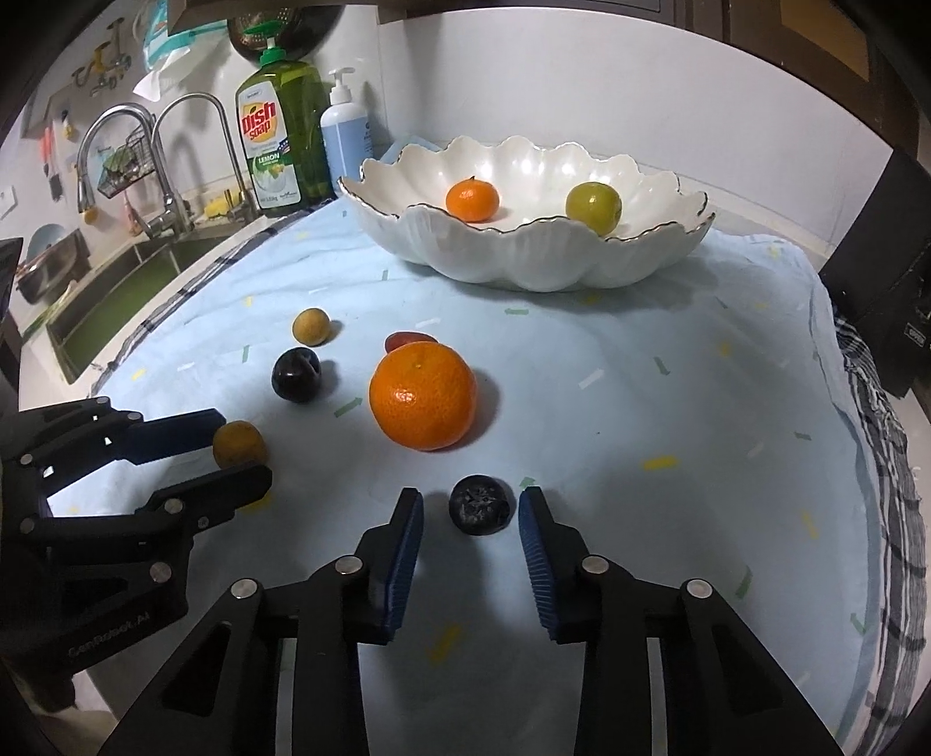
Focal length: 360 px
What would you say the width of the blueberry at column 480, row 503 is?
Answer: 0.022 metres
